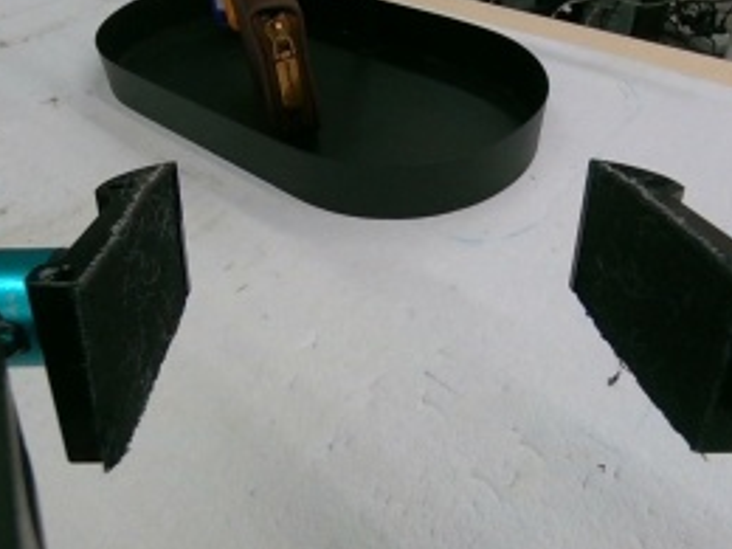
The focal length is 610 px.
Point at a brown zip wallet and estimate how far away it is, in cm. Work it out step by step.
Location: (268, 15)
Opposite edges: (244, 39), (303, 20)
Size in pixels = sqrt((303 - 244)**2 + (39 - 20)**2) = 62 px
Physical size ~ 2.9 cm
Distance from the camera = focal length * physical size / size in pixels = 610 * 2.9 / 62 = 28.5 cm
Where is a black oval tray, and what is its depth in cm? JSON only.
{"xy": [434, 97], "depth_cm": 35.6}
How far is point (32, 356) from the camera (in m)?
0.080
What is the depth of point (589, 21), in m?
1.600
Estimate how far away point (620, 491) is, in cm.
18.0
